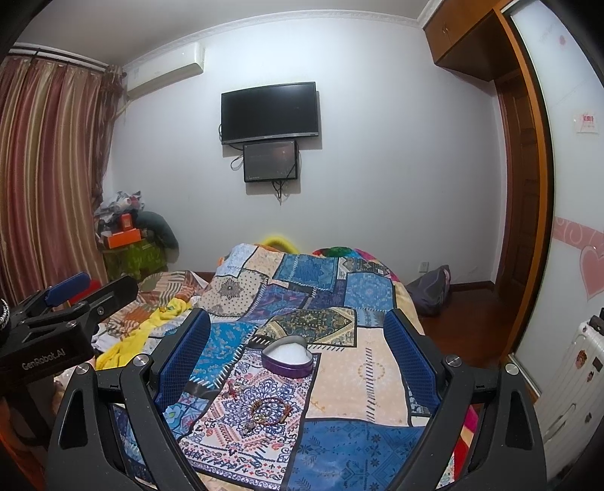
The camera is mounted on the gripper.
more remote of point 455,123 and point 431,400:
Point 455,123
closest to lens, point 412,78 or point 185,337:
Point 185,337
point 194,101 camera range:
5.1 ft
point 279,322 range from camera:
1.8 ft
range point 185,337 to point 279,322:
1.6 ft
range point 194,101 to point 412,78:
5.9 ft
